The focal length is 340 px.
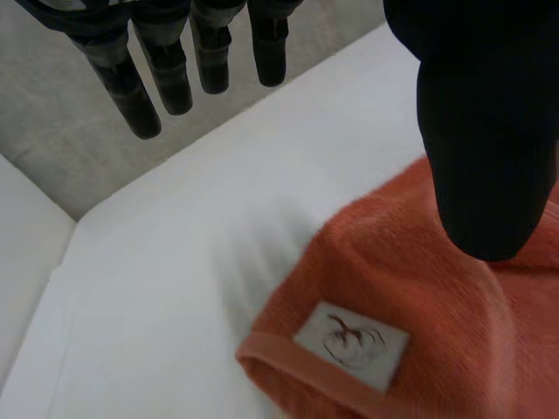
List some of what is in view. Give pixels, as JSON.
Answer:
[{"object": "small white label", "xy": [351, 345]}]

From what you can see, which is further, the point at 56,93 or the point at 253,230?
the point at 56,93

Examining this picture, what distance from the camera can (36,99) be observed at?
541 mm

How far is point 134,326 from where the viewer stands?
0.304 m

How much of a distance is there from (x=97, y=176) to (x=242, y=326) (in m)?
0.508

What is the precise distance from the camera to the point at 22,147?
56.4 cm

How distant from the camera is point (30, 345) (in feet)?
1.210

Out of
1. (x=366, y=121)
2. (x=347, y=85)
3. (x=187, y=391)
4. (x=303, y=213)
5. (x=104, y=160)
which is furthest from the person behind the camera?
(x=104, y=160)

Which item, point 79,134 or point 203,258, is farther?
point 79,134

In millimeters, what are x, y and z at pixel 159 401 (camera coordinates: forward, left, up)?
(230, 82, -129)

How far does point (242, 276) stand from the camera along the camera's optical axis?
28.8cm

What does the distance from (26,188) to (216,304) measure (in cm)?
47.2

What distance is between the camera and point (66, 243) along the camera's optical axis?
56.1cm

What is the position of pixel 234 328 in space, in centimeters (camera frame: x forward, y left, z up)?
(24.9, 3.3, -8.5)

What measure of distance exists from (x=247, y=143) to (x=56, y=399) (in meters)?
0.371

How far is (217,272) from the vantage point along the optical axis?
1.009 feet

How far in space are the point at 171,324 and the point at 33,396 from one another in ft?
0.475

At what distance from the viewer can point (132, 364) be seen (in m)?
0.269
